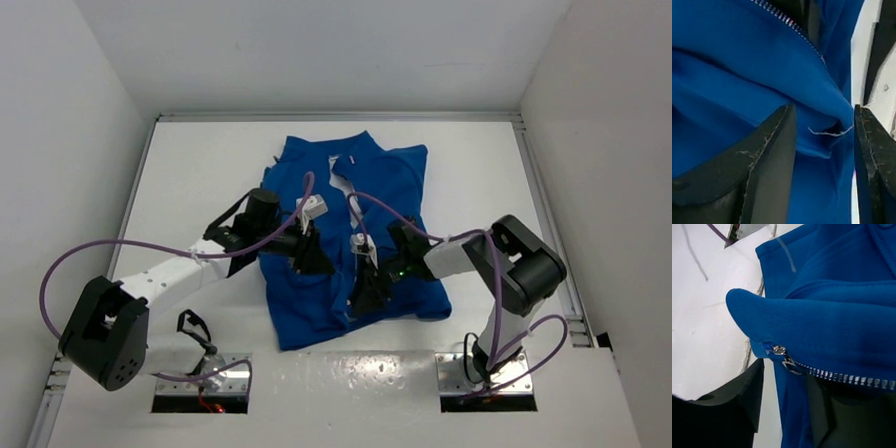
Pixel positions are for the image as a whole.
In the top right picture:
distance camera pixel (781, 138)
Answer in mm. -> 118 millimeters
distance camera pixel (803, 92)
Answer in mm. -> 212 millimeters
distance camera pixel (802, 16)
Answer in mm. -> 211 millimeters
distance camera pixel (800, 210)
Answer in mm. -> 274 millimeters
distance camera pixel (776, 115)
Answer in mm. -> 137 millimeters
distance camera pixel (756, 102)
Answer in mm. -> 212 millimeters
